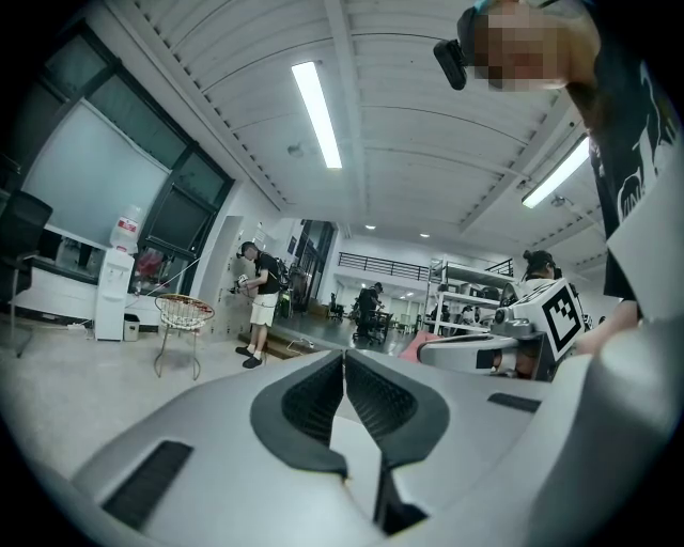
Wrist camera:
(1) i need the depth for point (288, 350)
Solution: 2.268 m
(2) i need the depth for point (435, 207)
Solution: 2.544 m
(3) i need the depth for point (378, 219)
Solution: 3.084 m
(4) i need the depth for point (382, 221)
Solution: 3.068 m
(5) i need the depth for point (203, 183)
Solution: 1.938 m
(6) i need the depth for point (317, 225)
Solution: 5.219 m
